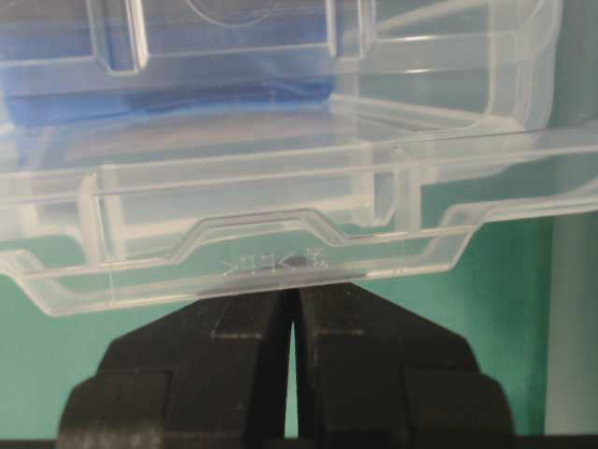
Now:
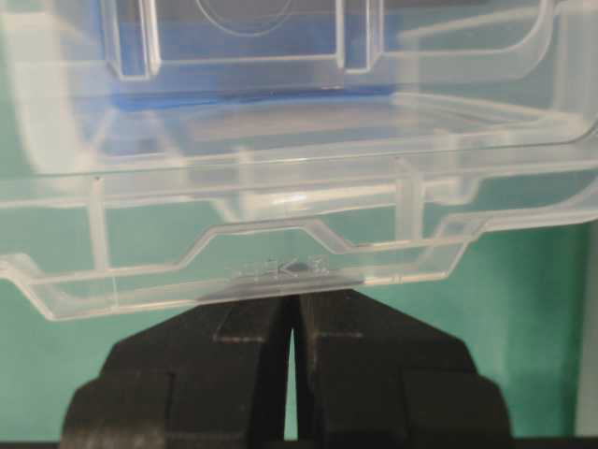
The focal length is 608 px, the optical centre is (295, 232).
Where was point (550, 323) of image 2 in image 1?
[513, 340]
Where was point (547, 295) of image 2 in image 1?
[508, 311]
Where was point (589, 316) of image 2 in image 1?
[554, 332]
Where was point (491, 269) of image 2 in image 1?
[448, 286]
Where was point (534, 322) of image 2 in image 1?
[496, 340]
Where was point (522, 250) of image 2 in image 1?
[480, 264]
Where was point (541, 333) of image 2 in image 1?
[504, 352]
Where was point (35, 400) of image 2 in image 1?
out of view
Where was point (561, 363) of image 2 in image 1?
[526, 383]
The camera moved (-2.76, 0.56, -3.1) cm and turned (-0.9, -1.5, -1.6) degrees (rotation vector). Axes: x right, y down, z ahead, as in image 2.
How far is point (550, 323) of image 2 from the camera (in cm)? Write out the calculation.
In image 1: (513, 340)
Lens distortion: small
With the camera's turn undone = (513, 340) rotated by (0.9, 1.5, 1.6) degrees = (528, 337)
Parallax in x = 528 − 550 = -22 px
Pixels from centre = 528 − 295 = 233 px
Depth = (focal length × move right − pixels from centre × move ahead) / parallax = (608 × (-2.76) − 233 × (-3.1)) / (-22) = (-1678.08 − (-722.3)) / (-22) = -955.78 / (-22) = 43.4 cm
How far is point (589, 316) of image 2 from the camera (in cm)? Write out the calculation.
In image 1: (554, 332)
Lens distortion: small
With the camera's turn undone = (554, 332) rotated by (0.9, 1.5, 1.6) degrees = (570, 331)
Parallax in x = 570 − 589 = -19 px
Pixels from centre = 570 − 295 = 275 px
Depth = (focal length × move right − pixels from centre × move ahead) / parallax = (608 × (-2.76) − 275 × (-3.1)) / (-19) = (-1678.08 − (-852.5)) / (-19) = -825.58 / (-19) = 43.5 cm
